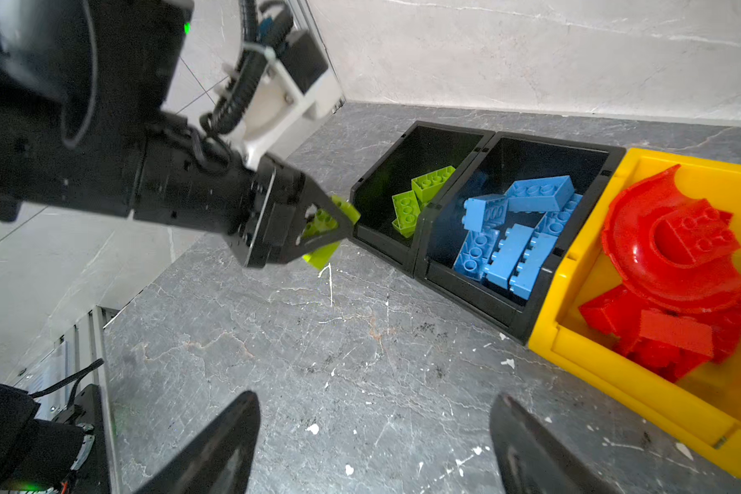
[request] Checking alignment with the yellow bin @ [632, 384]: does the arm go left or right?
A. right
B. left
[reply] A
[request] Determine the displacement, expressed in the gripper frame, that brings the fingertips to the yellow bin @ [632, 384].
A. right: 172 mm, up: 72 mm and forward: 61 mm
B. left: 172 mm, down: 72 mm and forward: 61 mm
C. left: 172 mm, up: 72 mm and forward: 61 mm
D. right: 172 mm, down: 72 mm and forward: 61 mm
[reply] D
